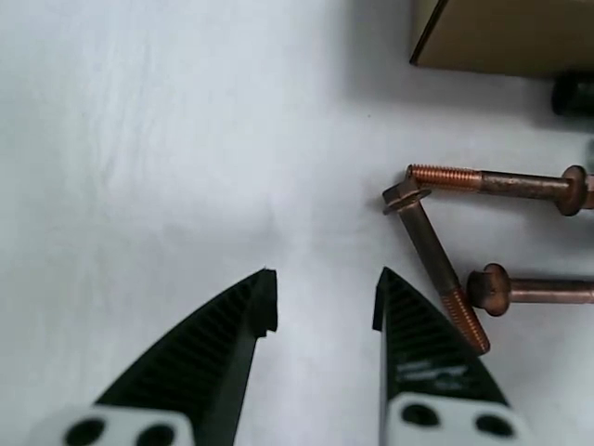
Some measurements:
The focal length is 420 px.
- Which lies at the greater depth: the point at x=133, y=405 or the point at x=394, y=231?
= point at x=394, y=231
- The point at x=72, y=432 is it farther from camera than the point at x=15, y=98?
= No
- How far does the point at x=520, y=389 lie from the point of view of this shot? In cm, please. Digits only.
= 17
